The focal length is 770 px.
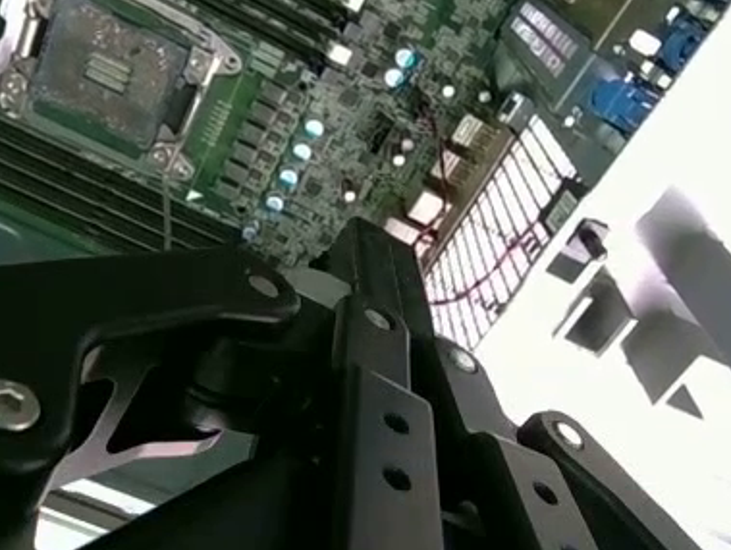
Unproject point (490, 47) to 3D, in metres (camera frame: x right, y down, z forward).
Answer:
(0.053, -0.097, 0.336)

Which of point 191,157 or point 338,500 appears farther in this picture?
point 191,157

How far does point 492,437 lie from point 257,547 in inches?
1.63

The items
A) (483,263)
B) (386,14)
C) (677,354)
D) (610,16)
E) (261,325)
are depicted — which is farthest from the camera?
(677,354)

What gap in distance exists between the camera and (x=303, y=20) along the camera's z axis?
1.068 ft

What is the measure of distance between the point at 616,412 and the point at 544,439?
0.364m

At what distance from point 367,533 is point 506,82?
0.945 ft

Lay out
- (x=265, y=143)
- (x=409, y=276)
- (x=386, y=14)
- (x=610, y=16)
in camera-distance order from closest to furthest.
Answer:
(x=409, y=276), (x=610, y=16), (x=386, y=14), (x=265, y=143)

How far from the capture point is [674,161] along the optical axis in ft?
0.664

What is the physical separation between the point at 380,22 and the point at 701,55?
0.167 metres

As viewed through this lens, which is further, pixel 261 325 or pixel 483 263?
pixel 483 263

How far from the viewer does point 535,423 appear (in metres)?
0.121

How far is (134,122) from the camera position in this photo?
13.55 inches

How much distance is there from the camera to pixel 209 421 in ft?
0.363

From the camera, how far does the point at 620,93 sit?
0.225 meters

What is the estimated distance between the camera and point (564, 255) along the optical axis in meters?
0.215

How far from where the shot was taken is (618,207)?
0.209 meters

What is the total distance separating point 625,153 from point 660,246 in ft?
0.711

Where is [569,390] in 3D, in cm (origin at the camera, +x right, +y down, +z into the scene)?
(11.8, 6.8, 44.9)

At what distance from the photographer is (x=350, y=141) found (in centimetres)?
35.4

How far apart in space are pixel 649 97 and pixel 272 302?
0.148 meters

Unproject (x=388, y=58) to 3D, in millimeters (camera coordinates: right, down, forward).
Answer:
(10, -93, 336)

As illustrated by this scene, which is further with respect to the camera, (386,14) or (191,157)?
(191,157)
